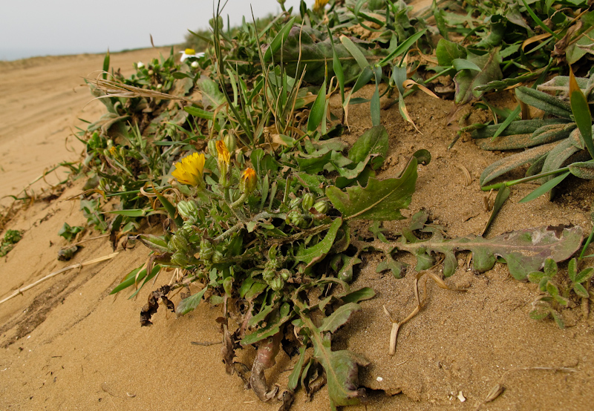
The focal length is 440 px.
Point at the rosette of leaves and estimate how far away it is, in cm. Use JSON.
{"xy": [277, 256], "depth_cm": 29.5}
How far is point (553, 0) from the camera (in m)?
0.33
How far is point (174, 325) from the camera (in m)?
0.32
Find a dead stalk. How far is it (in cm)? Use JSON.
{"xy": [418, 304], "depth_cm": 26.0}
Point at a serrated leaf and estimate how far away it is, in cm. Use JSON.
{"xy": [507, 248], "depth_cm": 25.7}
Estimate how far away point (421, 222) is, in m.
0.29
